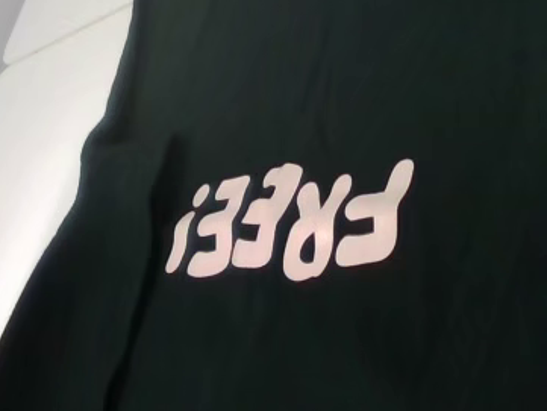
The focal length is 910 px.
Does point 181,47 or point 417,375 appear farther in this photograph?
point 181,47

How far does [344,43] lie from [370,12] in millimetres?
19

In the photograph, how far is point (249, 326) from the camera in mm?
407

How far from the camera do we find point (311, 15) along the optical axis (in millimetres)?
480

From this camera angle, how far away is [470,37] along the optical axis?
14.66 inches

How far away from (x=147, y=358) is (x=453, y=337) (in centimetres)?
19.5

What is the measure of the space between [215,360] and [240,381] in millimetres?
24

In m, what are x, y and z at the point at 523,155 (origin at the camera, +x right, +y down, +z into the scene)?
(0.089, -0.018, 0.321)

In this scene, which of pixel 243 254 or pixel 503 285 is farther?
pixel 243 254

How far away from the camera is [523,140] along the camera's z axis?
0.33 metres

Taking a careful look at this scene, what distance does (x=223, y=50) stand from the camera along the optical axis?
540 millimetres

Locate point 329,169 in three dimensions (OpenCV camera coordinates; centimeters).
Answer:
(2.5, -1.6, 41.0)

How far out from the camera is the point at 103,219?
0.54 m

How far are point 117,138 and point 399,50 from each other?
237mm

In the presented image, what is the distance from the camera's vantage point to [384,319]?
1.122 feet

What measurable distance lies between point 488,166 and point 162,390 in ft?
0.64

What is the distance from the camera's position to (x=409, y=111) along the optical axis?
15.07 inches

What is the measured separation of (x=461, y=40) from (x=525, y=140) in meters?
0.07

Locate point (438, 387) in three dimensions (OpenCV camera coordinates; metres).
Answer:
(0.056, 0.061, 0.307)

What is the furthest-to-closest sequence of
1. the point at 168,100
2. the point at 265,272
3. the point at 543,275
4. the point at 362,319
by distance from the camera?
the point at 168,100
the point at 265,272
the point at 362,319
the point at 543,275

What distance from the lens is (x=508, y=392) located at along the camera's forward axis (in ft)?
0.93

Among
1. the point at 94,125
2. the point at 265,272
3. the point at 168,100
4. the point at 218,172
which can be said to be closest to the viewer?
the point at 265,272
